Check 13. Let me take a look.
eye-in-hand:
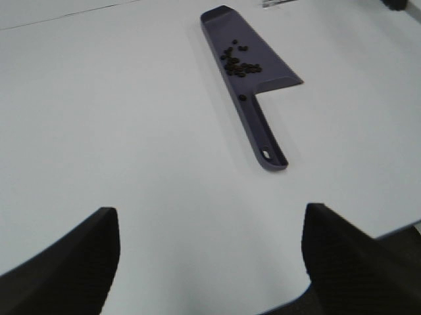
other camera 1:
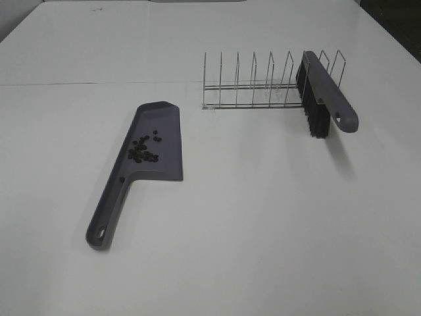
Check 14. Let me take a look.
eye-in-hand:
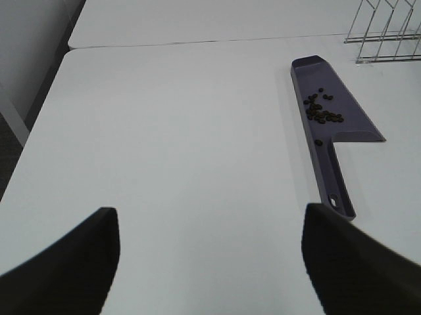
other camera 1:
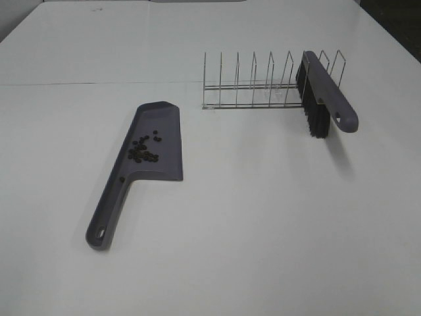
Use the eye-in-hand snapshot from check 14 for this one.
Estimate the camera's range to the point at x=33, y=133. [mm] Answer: Approximately 515 millimetres.
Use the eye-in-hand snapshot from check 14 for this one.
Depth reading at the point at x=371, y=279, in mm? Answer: The depth is 77 millimetres.
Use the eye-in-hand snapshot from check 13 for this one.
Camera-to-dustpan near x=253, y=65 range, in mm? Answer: Close to 517 millimetres.
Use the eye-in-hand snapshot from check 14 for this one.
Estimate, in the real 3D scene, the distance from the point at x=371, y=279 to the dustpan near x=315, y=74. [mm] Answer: Around 570 millimetres.
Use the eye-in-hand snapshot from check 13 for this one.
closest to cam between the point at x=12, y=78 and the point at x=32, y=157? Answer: the point at x=32, y=157
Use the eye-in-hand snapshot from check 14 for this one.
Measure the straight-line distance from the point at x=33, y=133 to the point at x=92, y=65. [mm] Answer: Somewhere around 190 millimetres.
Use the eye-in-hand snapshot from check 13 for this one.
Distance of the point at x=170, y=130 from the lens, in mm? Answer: I'd say 449 millimetres.
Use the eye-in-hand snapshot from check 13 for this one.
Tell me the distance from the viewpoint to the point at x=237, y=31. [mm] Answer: 564 millimetres.
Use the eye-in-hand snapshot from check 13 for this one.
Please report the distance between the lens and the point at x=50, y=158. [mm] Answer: Around 429 millimetres.
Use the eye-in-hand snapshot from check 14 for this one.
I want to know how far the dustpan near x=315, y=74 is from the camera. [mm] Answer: Estimated at 601 millimetres.
